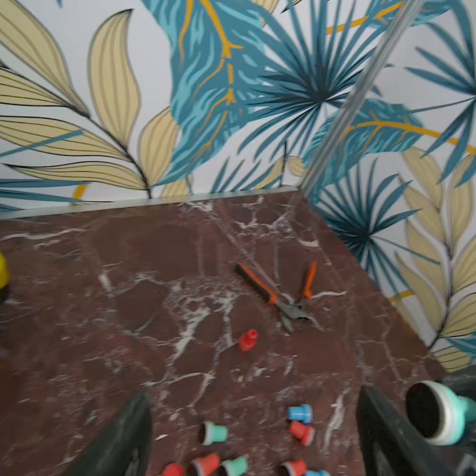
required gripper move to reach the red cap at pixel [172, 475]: left: 105 mm, down: 349 mm and forward: 148 mm
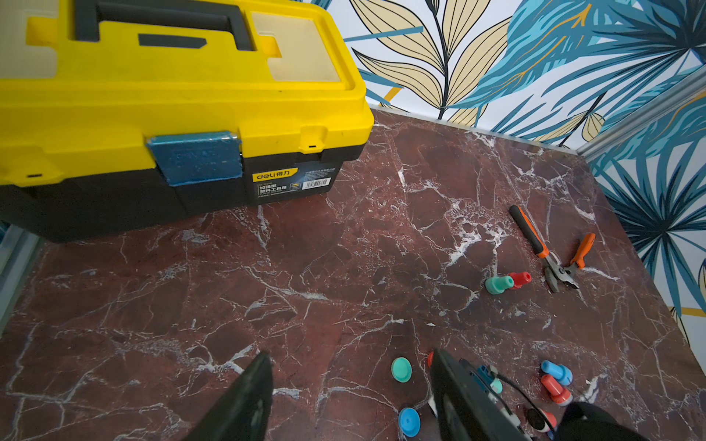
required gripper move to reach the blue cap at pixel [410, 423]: right: 71 mm, down: 259 mm and forward: 103 mm
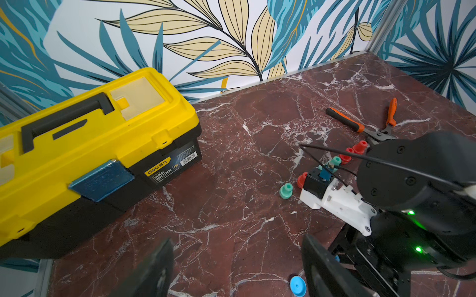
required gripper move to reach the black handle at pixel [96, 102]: left: 252 mm, up: 21 mm and forward: 238 mm
